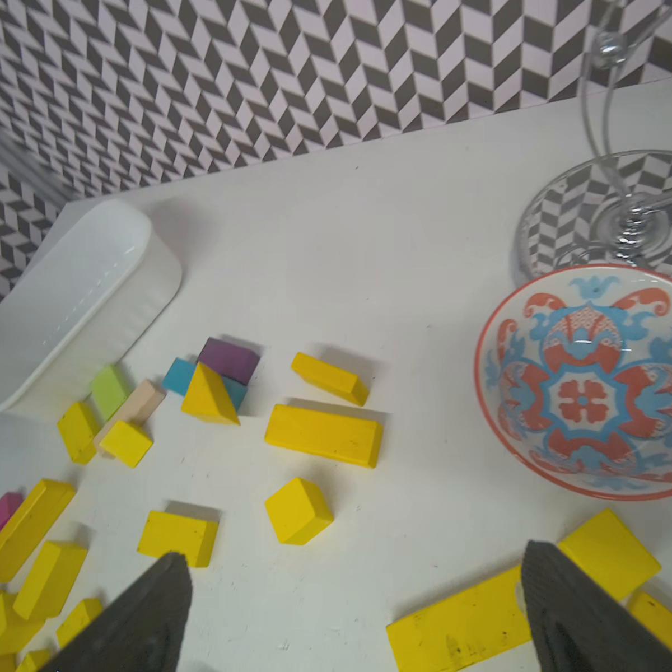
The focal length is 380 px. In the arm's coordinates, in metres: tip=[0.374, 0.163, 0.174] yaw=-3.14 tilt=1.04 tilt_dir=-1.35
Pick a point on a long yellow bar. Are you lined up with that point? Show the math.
Long yellow bar: at (460, 626)
Going straight down, the gripper lands at: (427, 579)
Error right in the picture ≈ 0.016 m
Error up in the picture ≈ -0.021 m
Picture right, in the arm's axes = (cos(yaw), sin(yaw)) = (cos(-3.14), sin(-3.14)) = (-1.000, -0.002)
Picture up, in the arm's axes = (-sin(yaw), cos(yaw)) = (0.002, -1.000)
Move = error right × picture right + error up × picture up = 0.016 × (-1.000, -0.002) + (-0.021) × (0.002, -1.000) = (-0.016, 0.021) m
Goal = tip + move = (0.374, 0.163) + (-0.016, 0.021) = (0.358, 0.184) m
Distance to move = √((-0.016)² + 0.021²) = 0.026 m
Lined up (within 0.02 m)? 0.026 ≥ 0.02, so no
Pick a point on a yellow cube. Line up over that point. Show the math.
Yellow cube: at (298, 511)
Going straight down, the gripper lands at: (427, 579)
Error right in the picture ≈ -0.077 m
Error up in the picture ≈ 0.035 m
Picture right, in the arm's axes = (cos(yaw), sin(yaw)) = (cos(-3.14), sin(-3.14)) = (-1.000, -0.002)
Picture up, in the arm's axes = (-sin(yaw), cos(yaw)) = (0.002, -1.000)
Move = error right × picture right + error up × picture up = -0.077 × (-1.000, -0.002) + 0.035 × (0.002, -1.000) = (0.077, -0.035) m
Goal = tip + move = (0.374, 0.163) + (0.077, -0.035) = (0.451, 0.128) m
Distance to move = √(0.077² + (-0.035)²) = 0.085 m
Lined up already (within 0.02 m)? 0.085 ≥ 0.02, so no
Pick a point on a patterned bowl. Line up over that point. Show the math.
Patterned bowl: at (616, 383)
Going straight down, the gripper lands at: (427, 579)
Error right in the picture ≈ 0.125 m
Error up in the picture ≈ 0.096 m
Picture right, in the arm's axes = (cos(yaw), sin(yaw)) = (cos(-3.14), sin(-3.14)) = (-1.000, -0.002)
Picture up, in the arm's axes = (-sin(yaw), cos(yaw)) = (0.002, -1.000)
Move = error right × picture right + error up × picture up = 0.125 × (-1.000, -0.002) + 0.096 × (0.002, -1.000) = (-0.125, -0.096) m
Goal = tip + move = (0.374, 0.163) + (-0.125, -0.096) = (0.249, 0.067) m
Distance to move = √((-0.125)² + (-0.096)²) = 0.158 m
Lined up already (within 0.02 m)? 0.158 ≥ 0.02, so no
